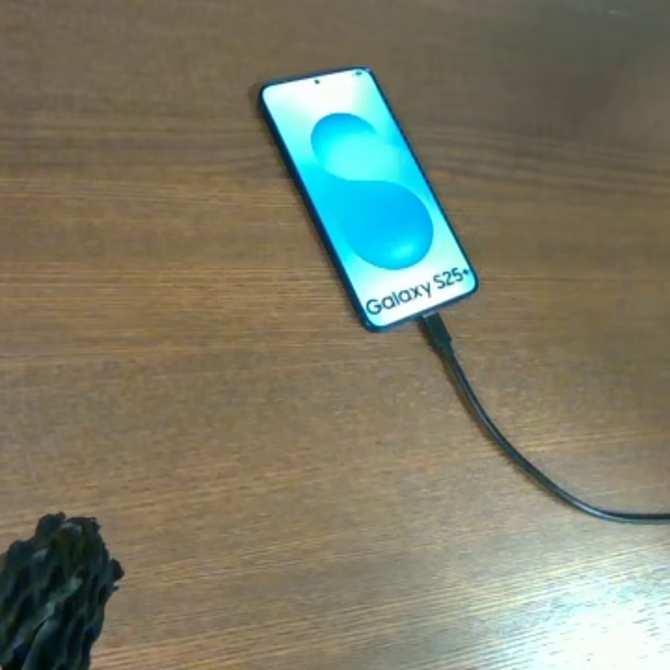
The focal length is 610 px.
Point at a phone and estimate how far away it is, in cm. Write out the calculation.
Location: (406, 272)
Edge pixels: (310, 75), (425, 311)
Span in the image = sqrt((425 - 310)^2 + (311 - 75)^2) = 263 px
Actual span: about 15.5 cm
Distance = focal length * actual span / span in the image = 610 * 15.5 / 263 = 36.0 cm
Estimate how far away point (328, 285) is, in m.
0.327
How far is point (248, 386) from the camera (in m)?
0.296
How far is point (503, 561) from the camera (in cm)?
31.3
